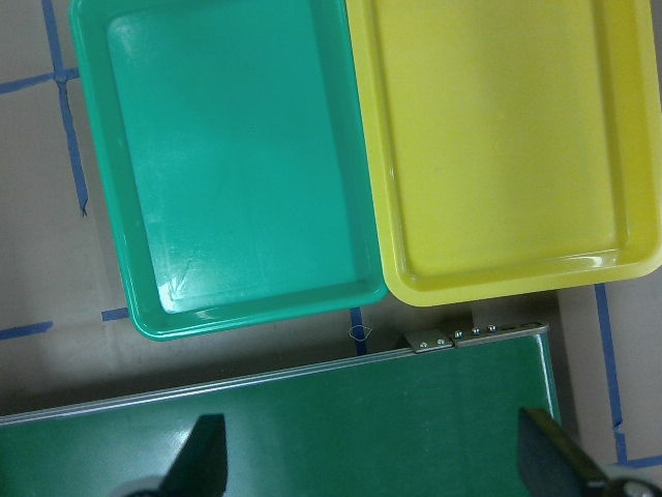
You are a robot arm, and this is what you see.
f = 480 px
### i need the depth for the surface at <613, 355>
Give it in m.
The surface at <613, 355> sits about 0.467 m away.

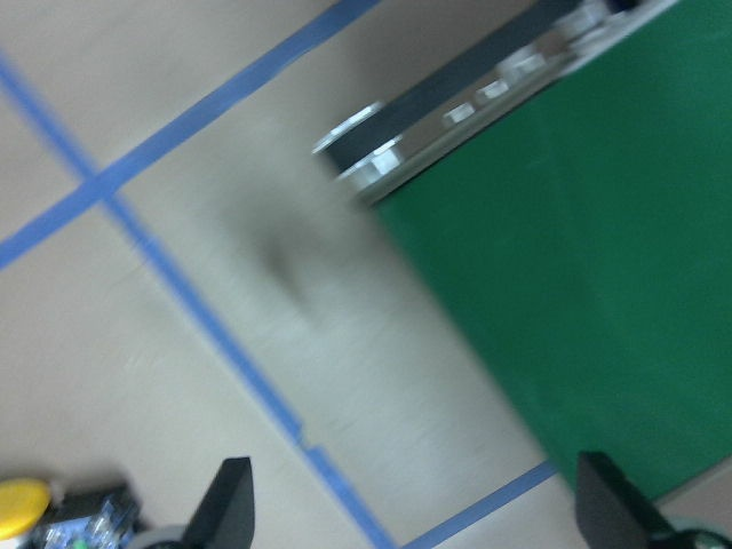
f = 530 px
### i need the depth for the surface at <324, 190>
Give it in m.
The surface at <324, 190> sits about 0.239 m away.

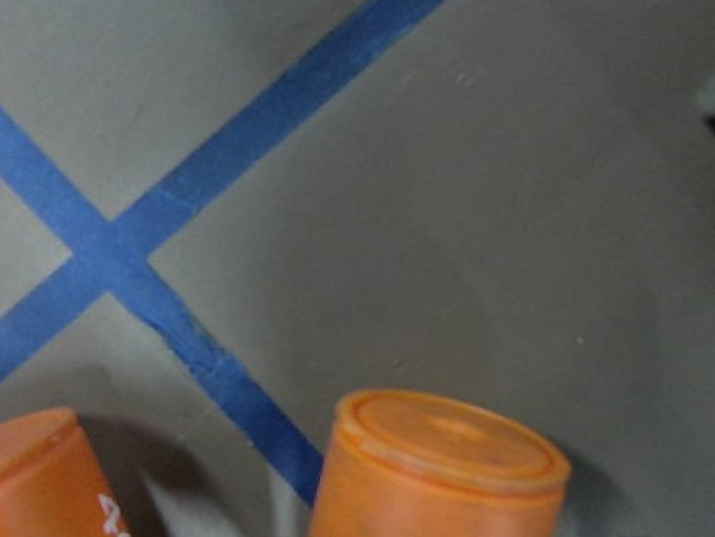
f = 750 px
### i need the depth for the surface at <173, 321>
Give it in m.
The surface at <173, 321> sits about 0.162 m away.

